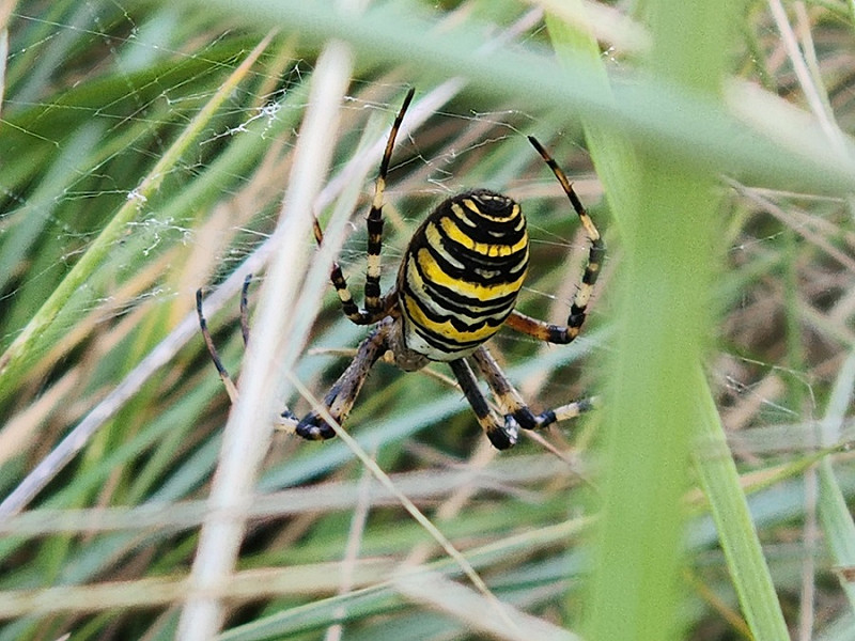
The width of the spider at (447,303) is 0.03 metres.
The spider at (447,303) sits 0.11 metres from the camera.
